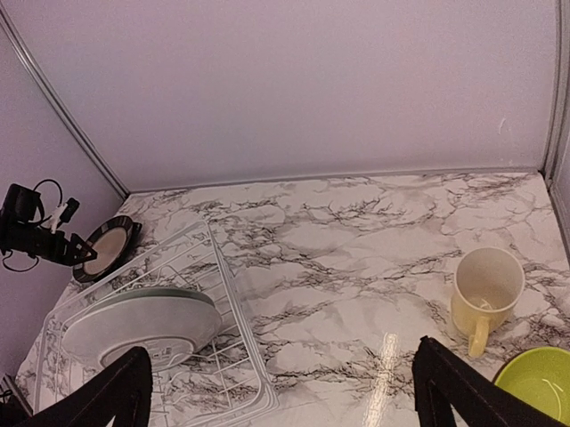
Determine if the end effector, advanced 100 mm along its pointing direction, would still be short of the pale yellow mug at (490, 275). Answer: yes
How far does the TCP still need to travel forward to reach the level of the rack at (220, 387)? (in millimeters) Roughly is fine. Answer: 176
Are my finger tips less than 150 mm off from the plate at (171, 322)? Answer: no
Operator question: is the pale yellow mug at (490, 275) to the gripper's left in this view? Answer: no
